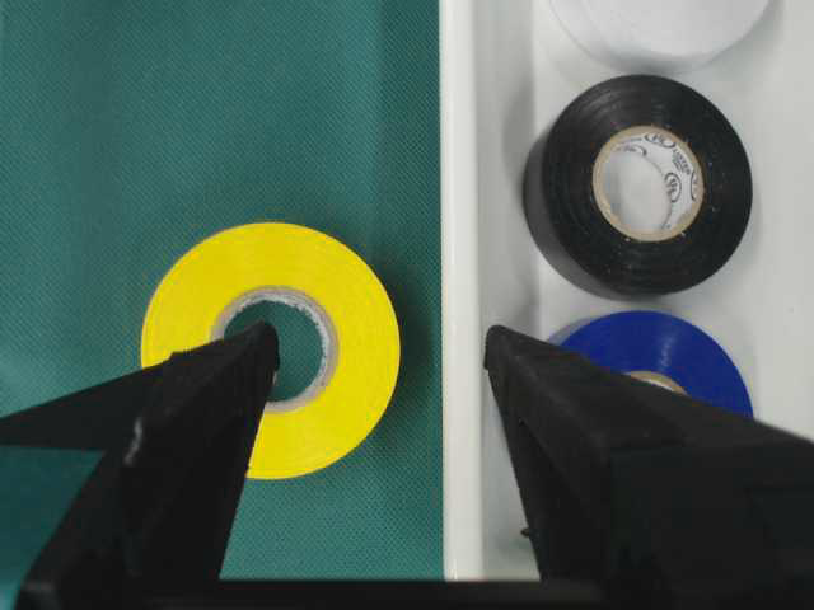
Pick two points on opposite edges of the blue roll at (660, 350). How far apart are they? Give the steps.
Real size ≈ 2.0 cm
Edge pixels: (652, 374), (673, 315)
Apparent size = √((673 − 652)² + (374 − 315)²) = 63 px
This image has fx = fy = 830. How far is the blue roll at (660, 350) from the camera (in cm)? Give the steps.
Distance from the camera = focal length × real size / apparent size = 830 × 2.0 / 63 = 26.3 cm
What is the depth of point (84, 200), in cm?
25.2
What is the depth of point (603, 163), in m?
0.260
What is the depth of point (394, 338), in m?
0.246
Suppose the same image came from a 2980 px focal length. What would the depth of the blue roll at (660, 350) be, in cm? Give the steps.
Distance from the camera = focal length × real size / apparent size = 2980 × 2.0 / 63 = 94.6 cm
